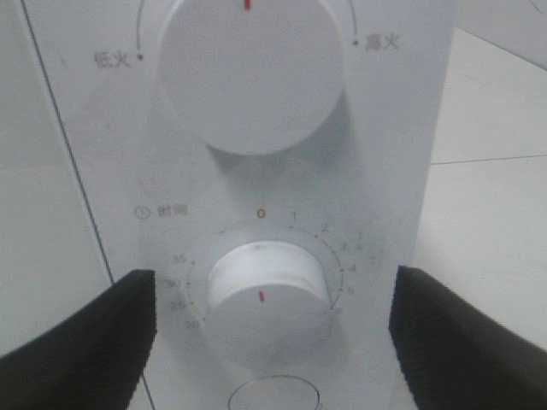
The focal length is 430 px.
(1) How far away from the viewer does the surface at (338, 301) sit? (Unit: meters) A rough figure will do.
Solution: 0.14 meters.
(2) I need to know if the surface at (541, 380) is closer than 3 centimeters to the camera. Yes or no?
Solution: No.
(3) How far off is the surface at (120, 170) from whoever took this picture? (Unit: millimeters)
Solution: 111 millimeters.
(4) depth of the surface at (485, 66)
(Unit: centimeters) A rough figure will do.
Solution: 67 centimeters.
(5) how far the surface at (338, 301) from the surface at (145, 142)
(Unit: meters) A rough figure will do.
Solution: 0.08 meters.
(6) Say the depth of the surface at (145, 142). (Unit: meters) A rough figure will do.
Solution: 0.11 meters.
